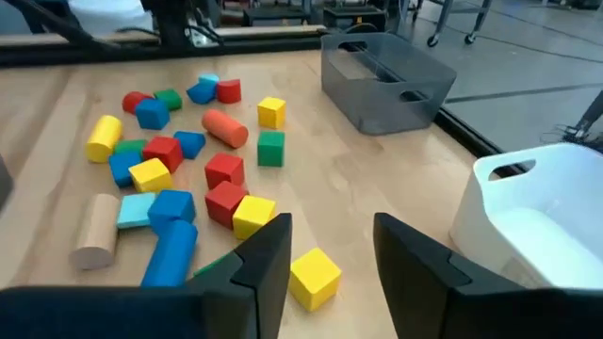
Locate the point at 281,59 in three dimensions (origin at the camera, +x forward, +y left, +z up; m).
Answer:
(0.628, 0.047, 0.229)

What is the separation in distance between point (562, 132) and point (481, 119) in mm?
544

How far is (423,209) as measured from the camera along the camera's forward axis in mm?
326

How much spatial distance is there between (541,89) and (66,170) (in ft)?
11.01

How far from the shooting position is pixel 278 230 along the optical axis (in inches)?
3.44

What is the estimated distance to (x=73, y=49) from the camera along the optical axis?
0.56 m

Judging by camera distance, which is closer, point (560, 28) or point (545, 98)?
point (545, 98)

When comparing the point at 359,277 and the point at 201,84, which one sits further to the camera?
the point at 201,84

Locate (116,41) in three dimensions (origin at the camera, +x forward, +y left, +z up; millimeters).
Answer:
(594, 369, 253)

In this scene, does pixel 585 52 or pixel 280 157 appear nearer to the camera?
pixel 280 157

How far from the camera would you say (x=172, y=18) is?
565 millimetres

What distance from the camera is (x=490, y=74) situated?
2.81 meters

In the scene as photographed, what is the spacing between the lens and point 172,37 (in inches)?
22.93

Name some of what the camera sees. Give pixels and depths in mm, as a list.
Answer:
- blocks [151, 176]: 298 mm
- white bin [537, 217]: 321 mm

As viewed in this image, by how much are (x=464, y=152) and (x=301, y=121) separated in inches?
8.99

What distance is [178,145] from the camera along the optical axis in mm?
350

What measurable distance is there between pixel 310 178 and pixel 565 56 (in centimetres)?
415.2

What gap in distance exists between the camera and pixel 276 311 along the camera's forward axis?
3.07 inches
